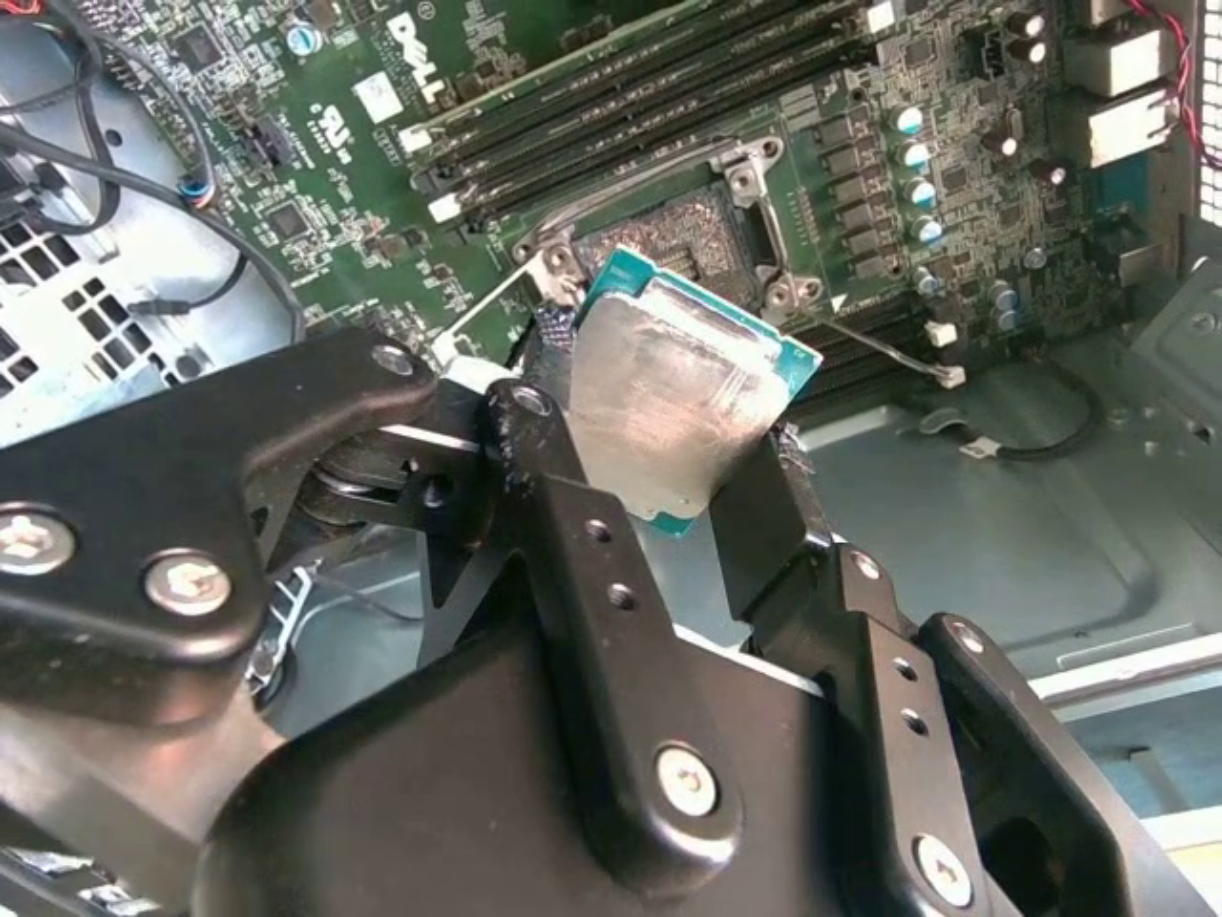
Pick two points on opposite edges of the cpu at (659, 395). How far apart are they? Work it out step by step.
Real size: about 4.0 cm
Opposite edges: (573, 346), (748, 446)
Size in pixels = sqrt((748 - 573)^2 + (446 - 346)^2) = 202 px
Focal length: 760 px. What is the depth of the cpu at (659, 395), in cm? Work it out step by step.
Depth = focal length * real size / size in pixels = 760 * 4.0 / 202 = 15.0 cm
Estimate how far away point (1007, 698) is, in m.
0.100
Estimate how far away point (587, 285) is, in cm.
28.5
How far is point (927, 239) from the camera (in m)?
0.271
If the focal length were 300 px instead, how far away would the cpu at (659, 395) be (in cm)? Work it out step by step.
Depth = focal length * real size / size in pixels = 300 * 4.0 / 202 = 5.9 cm
